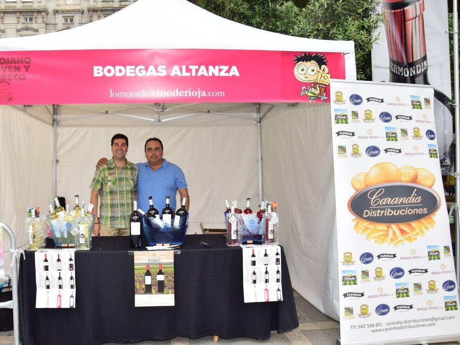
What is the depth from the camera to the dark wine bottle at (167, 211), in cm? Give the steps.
Edges: (168, 195), (167, 227)
True span across the view ≈ 21.7 cm
Apparent span = √((168 − 167)² + (227 − 195)²) = 32 px
Focal length ≈ 370 px
Depth = focal length × true span ÷ apparent span = 370 × 21.7 ÷ 32 = 250.9 cm
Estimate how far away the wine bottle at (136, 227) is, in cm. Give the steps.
Edges: (135, 200), (135, 249)
True span across the view ≈ 33.7 cm
Apparent span = 249 − 200 = 49 px
Depth = focal length × true span ÷ apparent span = 370 × 33.7 ÷ 49 = 254.5 cm
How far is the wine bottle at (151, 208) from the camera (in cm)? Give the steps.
Edges: (151, 196), (148, 217)
True span across the view ≈ 15.0 cm
Apparent span = √((151 − 148)² + (217 − 196)²) = 21 px
Depth = focal length × true span ÷ apparent span = 370 × 15.0 ÷ 21 = 264.3 cm
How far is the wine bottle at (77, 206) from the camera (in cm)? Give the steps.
Edges: (77, 194), (77, 217)
True span across the view ≈ 15.6 cm
Apparent span = 217 − 194 = 23 px
Depth = focal length × true span ÷ apparent span = 370 × 15.6 ÷ 23 = 251.0 cm
